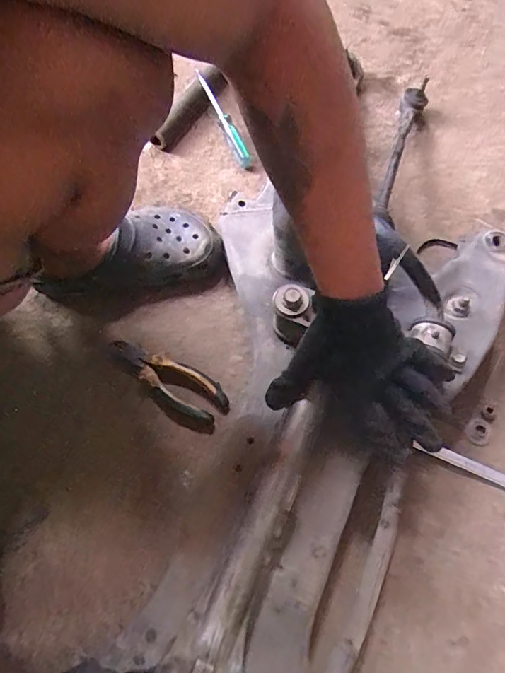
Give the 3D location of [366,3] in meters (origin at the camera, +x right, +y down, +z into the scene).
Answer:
(0.204, -0.597, 0.823)

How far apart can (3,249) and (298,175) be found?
216 mm

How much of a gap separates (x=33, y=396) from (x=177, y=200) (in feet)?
1.100

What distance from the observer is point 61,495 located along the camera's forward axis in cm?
53.5

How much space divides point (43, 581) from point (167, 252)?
0.401 meters

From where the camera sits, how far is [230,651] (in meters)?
0.376

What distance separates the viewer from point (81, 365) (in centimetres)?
57.7

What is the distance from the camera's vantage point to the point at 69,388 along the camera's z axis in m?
0.567

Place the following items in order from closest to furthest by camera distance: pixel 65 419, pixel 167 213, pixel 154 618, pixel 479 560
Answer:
pixel 154 618 < pixel 479 560 < pixel 65 419 < pixel 167 213

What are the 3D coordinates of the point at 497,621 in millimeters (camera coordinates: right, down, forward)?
(251, 292, 471)

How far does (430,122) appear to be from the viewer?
0.718 m

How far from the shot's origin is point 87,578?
49.9cm

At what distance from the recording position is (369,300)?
1.482ft

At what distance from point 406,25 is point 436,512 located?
0.786 metres

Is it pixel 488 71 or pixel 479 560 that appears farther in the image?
pixel 488 71

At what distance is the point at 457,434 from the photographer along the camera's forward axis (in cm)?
54.0

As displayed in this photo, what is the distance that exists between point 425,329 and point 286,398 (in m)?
0.164

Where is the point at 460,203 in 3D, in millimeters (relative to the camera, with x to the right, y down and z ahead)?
(303, -194, 669)

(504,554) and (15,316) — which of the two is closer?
(504,554)

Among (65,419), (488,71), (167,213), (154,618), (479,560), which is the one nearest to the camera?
(154,618)

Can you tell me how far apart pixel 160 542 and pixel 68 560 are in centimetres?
10.2

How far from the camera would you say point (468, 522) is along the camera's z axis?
509 mm

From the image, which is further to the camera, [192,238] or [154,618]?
[192,238]
